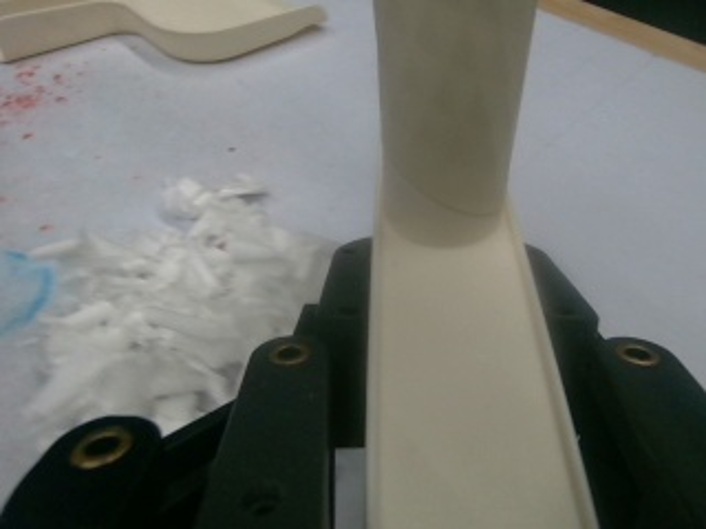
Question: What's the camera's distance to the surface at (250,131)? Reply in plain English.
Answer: The distance from the camera to the surface at (250,131) comes out to 9.8 inches.

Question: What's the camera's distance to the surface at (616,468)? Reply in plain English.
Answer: The distance from the camera to the surface at (616,468) comes out to 2.4 inches.

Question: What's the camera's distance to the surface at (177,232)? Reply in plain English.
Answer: The distance from the camera to the surface at (177,232) comes out to 7.9 inches.

